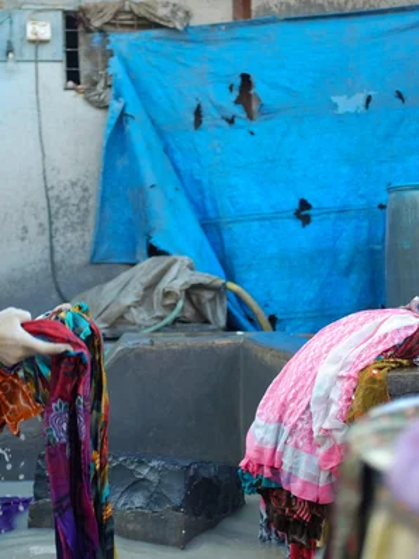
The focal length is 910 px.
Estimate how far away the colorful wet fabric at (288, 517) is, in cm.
294.9
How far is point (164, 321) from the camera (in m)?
6.168
